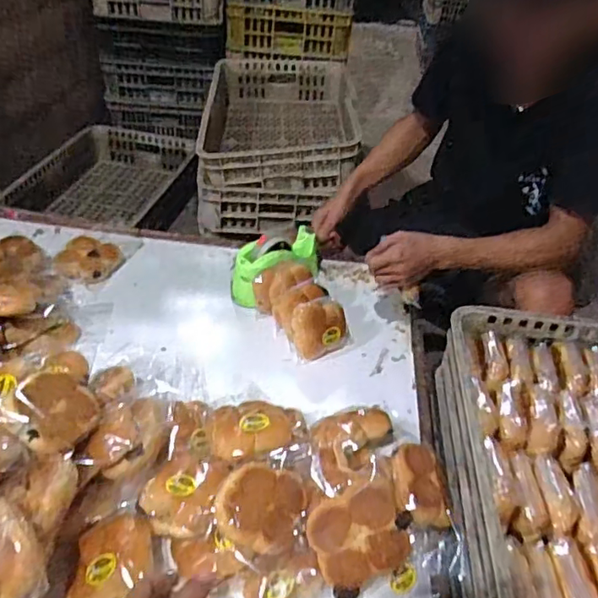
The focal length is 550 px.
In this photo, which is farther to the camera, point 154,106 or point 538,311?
point 154,106

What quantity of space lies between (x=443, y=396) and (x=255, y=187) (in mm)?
766

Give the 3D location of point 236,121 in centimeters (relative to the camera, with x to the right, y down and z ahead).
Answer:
(-18.5, -53.0, 167.0)

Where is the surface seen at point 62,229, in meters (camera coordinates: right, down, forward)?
(-0.533, -0.156, 1.253)

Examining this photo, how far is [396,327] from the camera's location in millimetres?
1067

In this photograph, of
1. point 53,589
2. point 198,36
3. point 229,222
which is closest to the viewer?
point 53,589

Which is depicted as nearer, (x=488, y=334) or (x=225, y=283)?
(x=488, y=334)

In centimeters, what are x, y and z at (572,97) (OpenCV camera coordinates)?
(43.4, -31.9, 88.5)

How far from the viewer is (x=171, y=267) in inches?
46.26

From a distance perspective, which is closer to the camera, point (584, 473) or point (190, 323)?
point (584, 473)

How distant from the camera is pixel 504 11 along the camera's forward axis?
88.7 cm

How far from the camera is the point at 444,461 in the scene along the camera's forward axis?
79.9 cm

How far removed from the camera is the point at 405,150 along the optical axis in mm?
1152

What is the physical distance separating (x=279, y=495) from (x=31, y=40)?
1439 mm

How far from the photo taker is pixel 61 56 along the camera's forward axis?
5.321 feet

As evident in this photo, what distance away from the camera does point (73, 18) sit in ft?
5.315

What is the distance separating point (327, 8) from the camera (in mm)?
1671

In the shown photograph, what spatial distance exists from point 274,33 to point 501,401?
54.44 inches

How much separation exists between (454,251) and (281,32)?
1124 millimetres

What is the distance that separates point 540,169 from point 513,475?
54.2 cm

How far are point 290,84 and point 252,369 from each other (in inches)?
43.33

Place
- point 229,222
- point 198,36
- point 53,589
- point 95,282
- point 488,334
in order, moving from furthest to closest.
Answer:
point 198,36 > point 229,222 > point 95,282 > point 488,334 > point 53,589

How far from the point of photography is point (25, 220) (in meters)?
1.222
